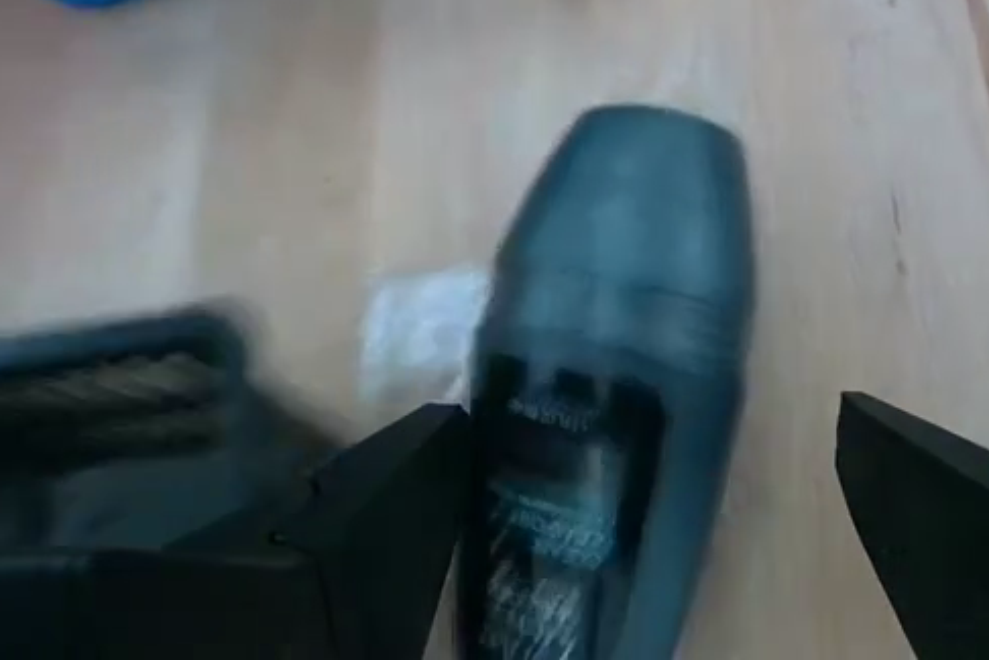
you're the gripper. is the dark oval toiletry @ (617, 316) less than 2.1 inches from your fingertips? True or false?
true
